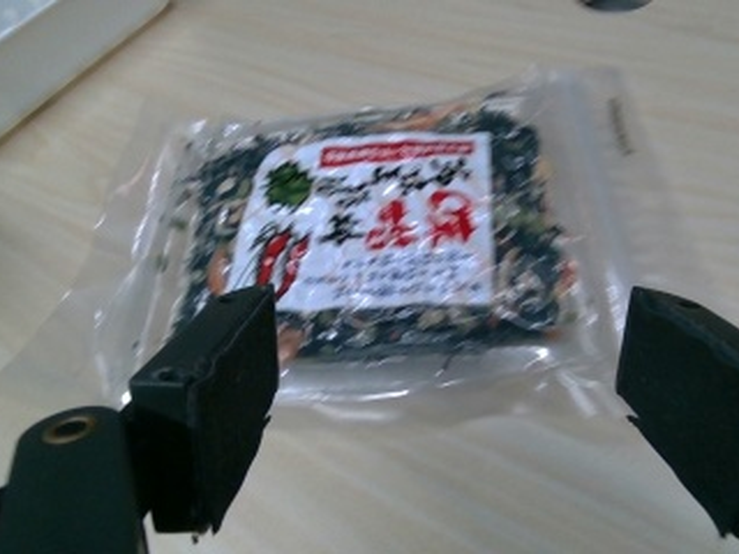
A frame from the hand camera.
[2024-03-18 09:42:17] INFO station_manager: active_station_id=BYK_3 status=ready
**which is nearer, the point at column 525, row 47 or the packet near column 372, row 231**
The packet near column 372, row 231

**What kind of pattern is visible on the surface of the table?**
The table surface has a pale wood-grain pattern.

**Next, the distance between the packet near column 372, row 231 and the point at column 218, row 347.**
Roughly 15.7 cm

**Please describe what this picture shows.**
The picture shows a clear plastic packet with a white label and dark, speckled contents lying on a light wood-grain surface, with black gripper fingers visible at the lower left and right.

**If I'm looking through this camera, how far away is the point at column 389, row 465?**
Roughly 18.8 cm

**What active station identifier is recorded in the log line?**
The active station identifier recorded in the log line is BYK_3.

